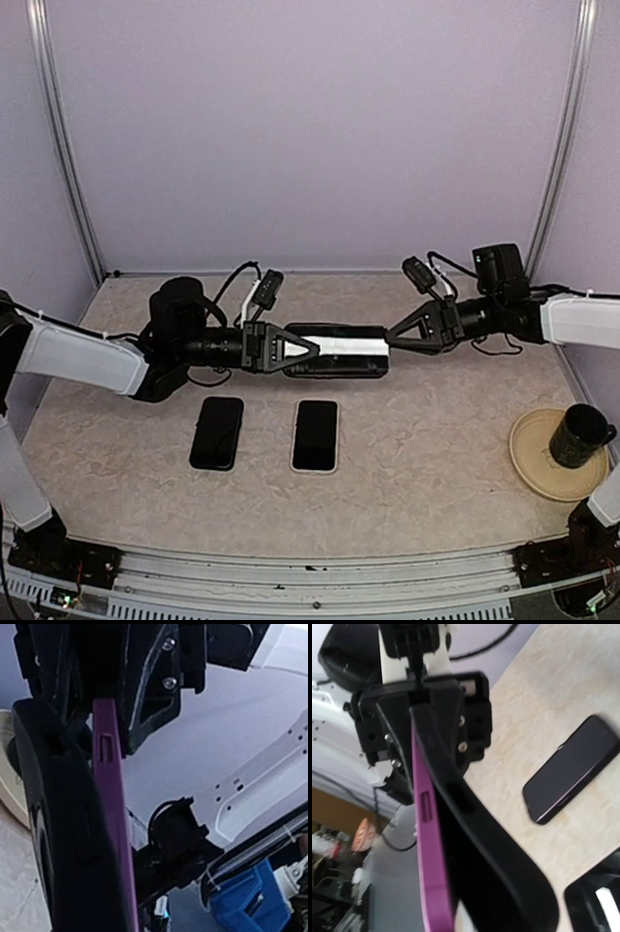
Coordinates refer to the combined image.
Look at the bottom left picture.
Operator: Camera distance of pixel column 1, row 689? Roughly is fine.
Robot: 67 cm.
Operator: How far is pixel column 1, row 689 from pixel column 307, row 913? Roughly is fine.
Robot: 386 cm.
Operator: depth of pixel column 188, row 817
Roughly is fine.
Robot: 58 cm.
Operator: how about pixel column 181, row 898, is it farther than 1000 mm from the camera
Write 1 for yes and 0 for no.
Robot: 0
